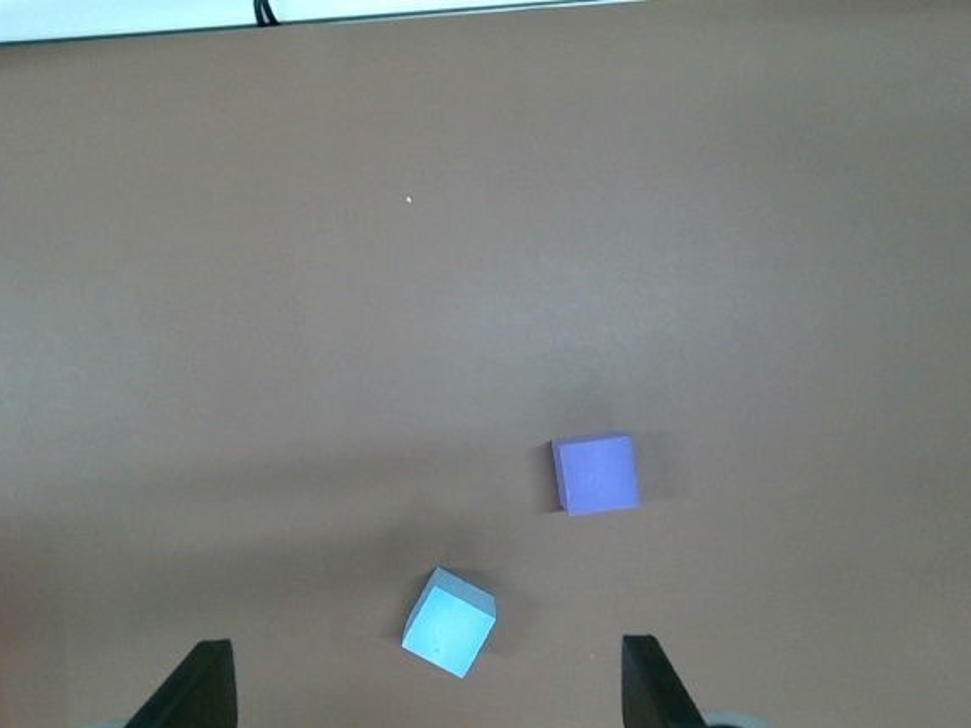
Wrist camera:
Q: In 3D, how far are the fingertips from the loose light blue block, in centimetres? Number only.
A: 40.6
